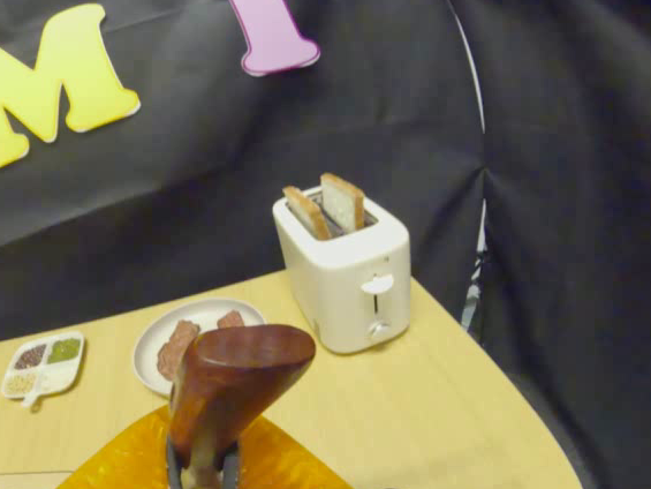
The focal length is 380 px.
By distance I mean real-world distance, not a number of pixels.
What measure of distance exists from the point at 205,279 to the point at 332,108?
50.3cm

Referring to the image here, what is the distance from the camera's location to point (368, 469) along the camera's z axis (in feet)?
1.014

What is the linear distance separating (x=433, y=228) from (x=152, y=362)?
0.747 m

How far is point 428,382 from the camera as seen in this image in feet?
1.331

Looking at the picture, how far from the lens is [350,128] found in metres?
0.770

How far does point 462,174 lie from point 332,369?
2.222 feet

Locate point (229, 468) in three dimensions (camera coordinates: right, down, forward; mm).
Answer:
(-21, 72, 85)

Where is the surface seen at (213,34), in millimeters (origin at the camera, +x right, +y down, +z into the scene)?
(-173, -467, 594)

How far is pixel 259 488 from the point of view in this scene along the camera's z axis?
7.9cm

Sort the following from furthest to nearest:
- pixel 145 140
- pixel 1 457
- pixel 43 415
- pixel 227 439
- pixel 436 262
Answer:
pixel 436 262 → pixel 145 140 → pixel 43 415 → pixel 1 457 → pixel 227 439

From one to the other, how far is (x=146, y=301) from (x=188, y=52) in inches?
24.15

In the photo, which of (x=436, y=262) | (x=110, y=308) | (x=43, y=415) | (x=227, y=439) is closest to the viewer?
(x=227, y=439)

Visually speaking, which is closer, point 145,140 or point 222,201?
point 145,140

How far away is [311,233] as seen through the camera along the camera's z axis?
0.469 metres

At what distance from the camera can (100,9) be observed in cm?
49.3

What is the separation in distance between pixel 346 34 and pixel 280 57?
0.549 feet

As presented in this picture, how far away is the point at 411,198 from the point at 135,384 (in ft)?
2.425

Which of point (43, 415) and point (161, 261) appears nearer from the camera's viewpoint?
point (43, 415)

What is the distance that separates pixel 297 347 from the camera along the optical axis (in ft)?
0.257

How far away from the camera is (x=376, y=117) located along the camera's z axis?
0.777 meters

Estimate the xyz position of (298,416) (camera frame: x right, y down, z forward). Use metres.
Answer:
(-0.016, 0.218, 0.381)

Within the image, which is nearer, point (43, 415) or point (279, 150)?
point (43, 415)

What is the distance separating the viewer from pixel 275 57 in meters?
0.657
